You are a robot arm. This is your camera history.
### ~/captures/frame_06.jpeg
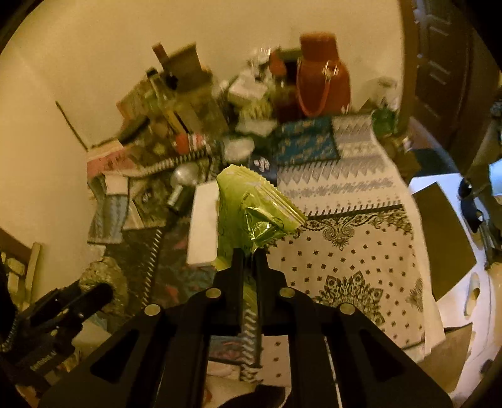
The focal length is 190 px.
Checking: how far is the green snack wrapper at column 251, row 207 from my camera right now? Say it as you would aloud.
one hundred eight millimetres
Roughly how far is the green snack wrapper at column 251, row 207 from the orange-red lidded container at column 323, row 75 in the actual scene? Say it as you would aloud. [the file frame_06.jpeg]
two hundred eighty-two millimetres
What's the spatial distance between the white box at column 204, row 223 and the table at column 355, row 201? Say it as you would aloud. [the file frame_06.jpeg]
two hundred forty millimetres
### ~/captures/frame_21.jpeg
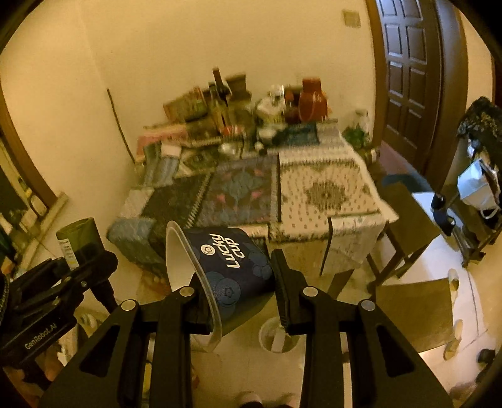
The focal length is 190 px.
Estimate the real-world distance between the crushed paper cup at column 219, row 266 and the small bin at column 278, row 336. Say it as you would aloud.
eight hundred ninety-six millimetres
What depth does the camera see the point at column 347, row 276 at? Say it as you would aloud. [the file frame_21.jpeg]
five hundred sixty-eight millimetres
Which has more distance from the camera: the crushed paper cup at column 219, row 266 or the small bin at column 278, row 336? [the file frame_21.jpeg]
the small bin
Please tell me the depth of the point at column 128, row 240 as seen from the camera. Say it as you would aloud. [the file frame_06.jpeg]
three hundred seventy-nine millimetres
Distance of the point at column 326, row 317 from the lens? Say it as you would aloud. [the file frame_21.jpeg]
fifty-nine millimetres
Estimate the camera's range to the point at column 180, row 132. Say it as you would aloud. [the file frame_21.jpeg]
seven hundred forty-five millimetres
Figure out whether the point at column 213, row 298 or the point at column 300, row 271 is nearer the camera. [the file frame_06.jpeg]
the point at column 213, row 298
